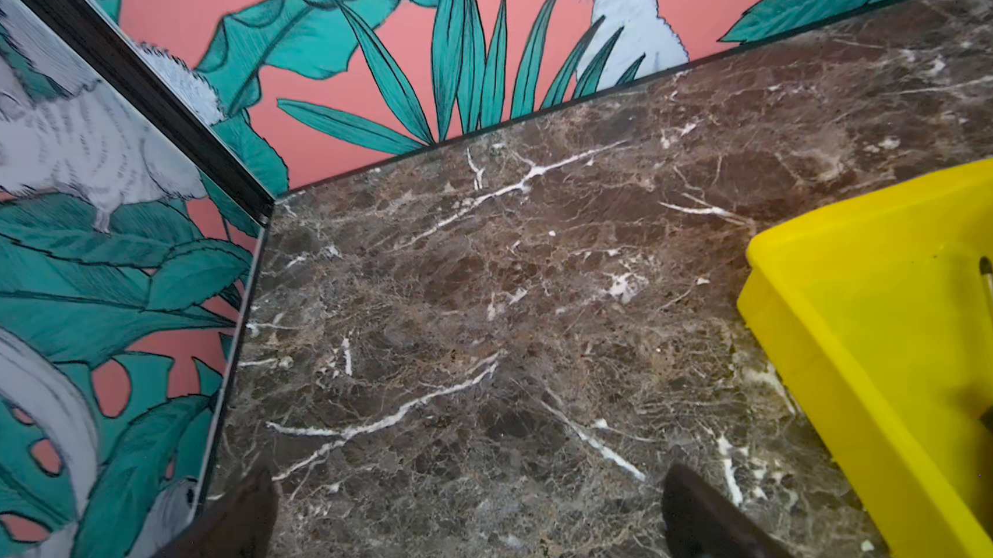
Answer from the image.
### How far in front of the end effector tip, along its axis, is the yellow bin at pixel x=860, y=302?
~17.9 cm

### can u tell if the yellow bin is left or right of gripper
right

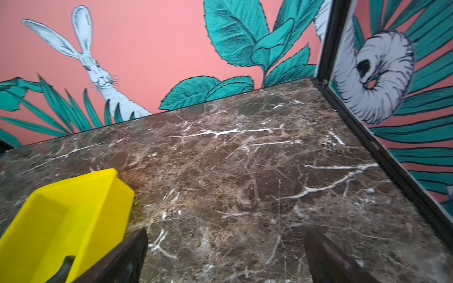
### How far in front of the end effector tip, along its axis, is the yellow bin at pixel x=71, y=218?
~16.1 cm

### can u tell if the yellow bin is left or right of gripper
left

